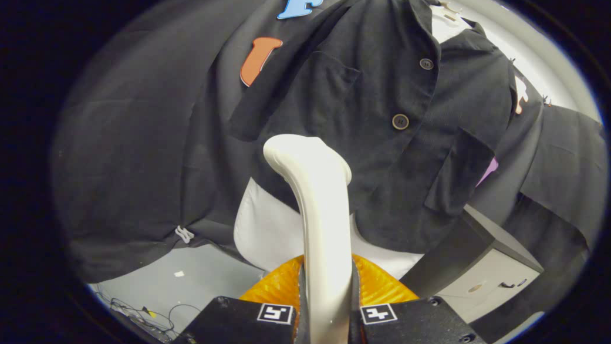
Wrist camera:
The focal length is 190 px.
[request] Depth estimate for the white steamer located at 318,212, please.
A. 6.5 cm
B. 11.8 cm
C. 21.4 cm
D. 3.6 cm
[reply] B
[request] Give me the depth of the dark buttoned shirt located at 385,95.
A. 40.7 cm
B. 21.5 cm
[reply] B
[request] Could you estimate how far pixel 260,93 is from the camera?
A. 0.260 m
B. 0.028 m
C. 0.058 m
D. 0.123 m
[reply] A
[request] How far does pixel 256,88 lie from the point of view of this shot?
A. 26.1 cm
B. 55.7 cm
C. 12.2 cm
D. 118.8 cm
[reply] A
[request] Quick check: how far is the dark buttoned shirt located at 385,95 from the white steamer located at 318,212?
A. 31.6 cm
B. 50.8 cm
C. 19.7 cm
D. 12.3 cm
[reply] C
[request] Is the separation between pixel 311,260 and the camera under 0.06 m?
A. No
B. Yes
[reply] A
